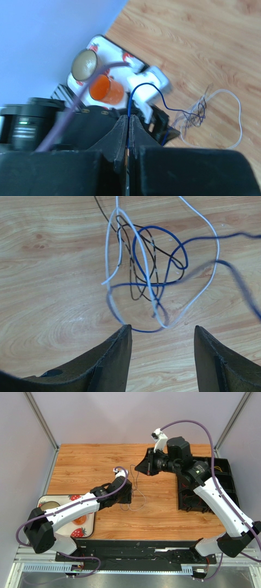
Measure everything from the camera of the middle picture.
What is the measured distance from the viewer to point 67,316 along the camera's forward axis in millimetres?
271

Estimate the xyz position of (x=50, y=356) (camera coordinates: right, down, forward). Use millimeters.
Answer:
(-92, 74, 275)

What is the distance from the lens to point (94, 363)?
8.5 cm

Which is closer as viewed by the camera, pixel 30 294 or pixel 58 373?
pixel 58 373

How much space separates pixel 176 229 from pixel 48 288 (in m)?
0.163

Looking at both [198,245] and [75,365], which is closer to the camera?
[75,365]

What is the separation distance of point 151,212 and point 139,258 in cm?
5.5

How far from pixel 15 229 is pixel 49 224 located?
0.035 m

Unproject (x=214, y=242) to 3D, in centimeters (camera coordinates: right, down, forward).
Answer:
(10.4, -6.4, 27.1)

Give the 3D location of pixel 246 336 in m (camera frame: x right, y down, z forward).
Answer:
(0.159, 0.057, 0.285)

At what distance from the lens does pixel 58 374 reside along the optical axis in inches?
2.84

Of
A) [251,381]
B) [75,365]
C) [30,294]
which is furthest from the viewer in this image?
[30,294]

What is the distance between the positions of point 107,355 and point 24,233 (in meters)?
0.215

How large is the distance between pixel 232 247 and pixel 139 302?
5.39 inches

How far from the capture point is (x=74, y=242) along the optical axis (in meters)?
0.263

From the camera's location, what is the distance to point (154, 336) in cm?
27.8

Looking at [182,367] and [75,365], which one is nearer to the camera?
[75,365]

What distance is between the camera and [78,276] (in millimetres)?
267

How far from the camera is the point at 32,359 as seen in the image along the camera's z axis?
27.4 cm

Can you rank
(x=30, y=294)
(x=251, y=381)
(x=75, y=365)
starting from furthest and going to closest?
(x=30, y=294) → (x=75, y=365) → (x=251, y=381)

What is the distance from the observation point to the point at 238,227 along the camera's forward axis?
27.0 centimetres

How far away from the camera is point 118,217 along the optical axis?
0.263 m

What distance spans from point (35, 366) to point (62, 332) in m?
0.051
